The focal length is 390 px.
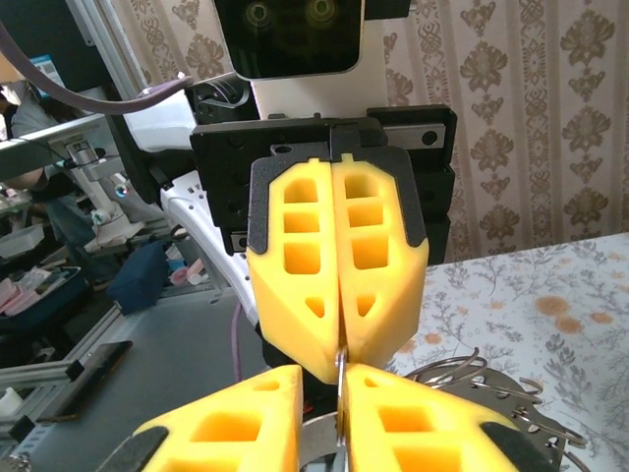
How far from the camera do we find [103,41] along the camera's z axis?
614 millimetres

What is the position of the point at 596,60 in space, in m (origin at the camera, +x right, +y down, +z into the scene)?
(0.410, -0.258, 0.558)

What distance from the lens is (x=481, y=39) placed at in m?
0.566

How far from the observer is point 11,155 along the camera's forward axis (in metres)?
0.717

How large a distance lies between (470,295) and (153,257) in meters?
0.696

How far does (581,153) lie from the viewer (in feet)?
2.036

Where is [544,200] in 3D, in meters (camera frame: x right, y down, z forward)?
(0.397, -0.062, 0.664)

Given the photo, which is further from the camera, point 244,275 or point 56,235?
point 56,235

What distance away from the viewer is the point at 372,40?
0.133 meters

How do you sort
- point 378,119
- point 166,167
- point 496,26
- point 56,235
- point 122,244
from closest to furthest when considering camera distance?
point 378,119 → point 166,167 → point 496,26 → point 122,244 → point 56,235

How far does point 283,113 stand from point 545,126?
1.986ft

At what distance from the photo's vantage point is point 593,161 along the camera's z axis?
624mm

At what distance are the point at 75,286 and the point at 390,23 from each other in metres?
1.201

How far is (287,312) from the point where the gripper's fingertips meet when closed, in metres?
0.019

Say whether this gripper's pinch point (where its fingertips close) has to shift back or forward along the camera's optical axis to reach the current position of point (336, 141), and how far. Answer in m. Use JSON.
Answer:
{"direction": "forward", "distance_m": 0.039}

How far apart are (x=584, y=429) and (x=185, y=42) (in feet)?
2.421

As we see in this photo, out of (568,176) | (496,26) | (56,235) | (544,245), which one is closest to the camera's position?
(496,26)

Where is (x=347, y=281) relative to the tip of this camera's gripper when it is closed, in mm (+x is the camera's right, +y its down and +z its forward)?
(7, -24, 7)

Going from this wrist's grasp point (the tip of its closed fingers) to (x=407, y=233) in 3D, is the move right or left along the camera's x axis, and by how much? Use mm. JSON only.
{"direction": "right", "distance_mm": 24}

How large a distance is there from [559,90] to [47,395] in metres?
0.979

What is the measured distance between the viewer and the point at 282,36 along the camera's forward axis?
0.389 feet

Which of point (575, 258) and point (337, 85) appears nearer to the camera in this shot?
point (337, 85)

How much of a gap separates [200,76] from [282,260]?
64.0cm

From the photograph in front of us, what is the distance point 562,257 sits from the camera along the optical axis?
1.931 ft

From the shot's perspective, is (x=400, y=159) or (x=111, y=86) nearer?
(x=400, y=159)

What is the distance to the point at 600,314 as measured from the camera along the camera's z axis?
0.472 metres

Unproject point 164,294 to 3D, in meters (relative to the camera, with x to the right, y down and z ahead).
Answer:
(-0.348, 0.134, 0.871)
